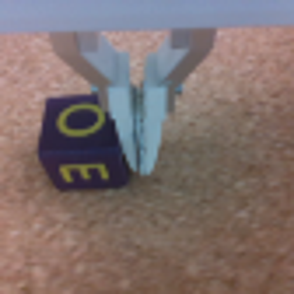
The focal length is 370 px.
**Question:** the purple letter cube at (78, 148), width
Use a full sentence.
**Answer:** The real width of the purple letter cube at (78, 148) is roughly 3.4 cm.

